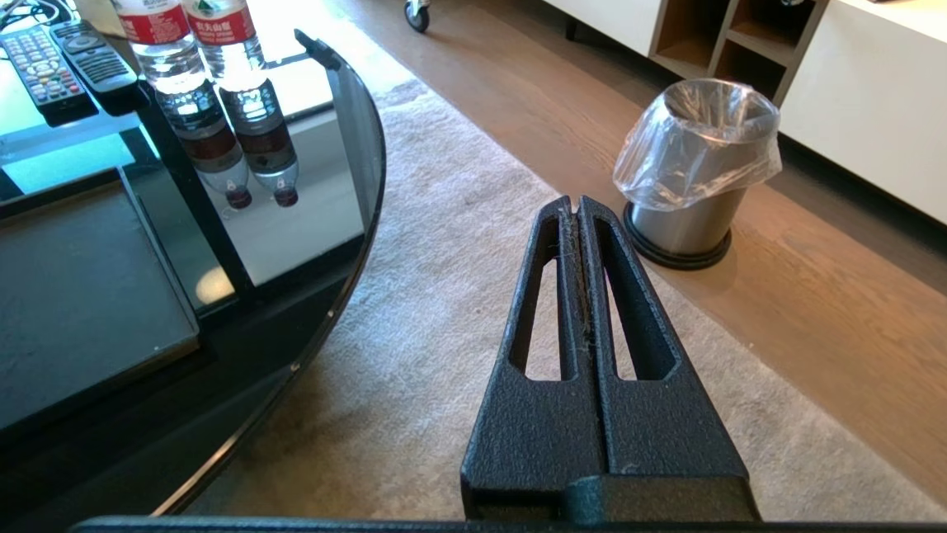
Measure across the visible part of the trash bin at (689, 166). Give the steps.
Real size: about 23.2 cm
Opposite edges: (632, 129), (741, 200)
Apparent size = sqrt((741 - 632)^2 + (200 - 129)^2) = 130 px
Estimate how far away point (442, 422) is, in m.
0.83
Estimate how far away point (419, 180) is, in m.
1.20
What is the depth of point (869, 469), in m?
0.82
